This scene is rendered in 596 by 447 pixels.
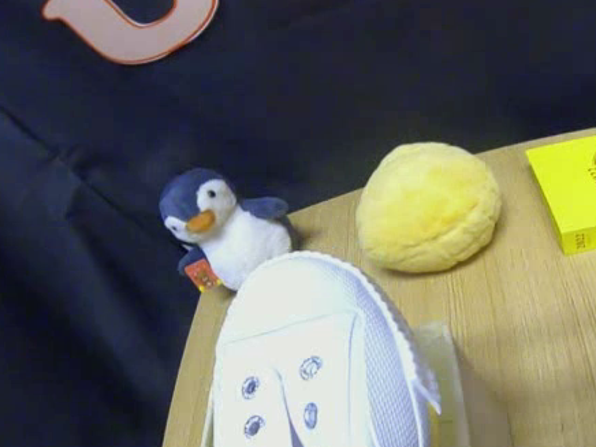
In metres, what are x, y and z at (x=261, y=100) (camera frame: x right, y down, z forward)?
(-0.069, -0.243, 0.743)

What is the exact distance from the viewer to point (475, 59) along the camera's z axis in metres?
0.599

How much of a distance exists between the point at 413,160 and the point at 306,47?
1.023ft

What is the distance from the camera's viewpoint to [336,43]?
25.09 inches

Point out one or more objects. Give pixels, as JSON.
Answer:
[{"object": "shoe", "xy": [308, 408]}]

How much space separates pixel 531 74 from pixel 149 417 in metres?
1.050

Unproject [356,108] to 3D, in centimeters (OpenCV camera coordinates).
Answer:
(8.5, -22.0, 71.8)

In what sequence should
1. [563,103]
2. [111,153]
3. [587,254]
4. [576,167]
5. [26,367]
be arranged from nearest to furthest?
1. [587,254]
2. [576,167]
3. [563,103]
4. [26,367]
5. [111,153]

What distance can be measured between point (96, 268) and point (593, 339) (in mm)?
915

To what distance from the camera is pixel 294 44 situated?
2.144 feet

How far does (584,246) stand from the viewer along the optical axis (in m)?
0.409

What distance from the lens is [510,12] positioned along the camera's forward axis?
20.71 inches

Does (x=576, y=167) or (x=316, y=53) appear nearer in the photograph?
(x=576, y=167)

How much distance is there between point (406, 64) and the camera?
638 millimetres

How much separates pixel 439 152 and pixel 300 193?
16.39 inches

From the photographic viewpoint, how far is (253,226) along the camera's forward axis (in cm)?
59.3

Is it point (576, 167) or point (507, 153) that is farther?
point (507, 153)

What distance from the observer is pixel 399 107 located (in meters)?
0.695
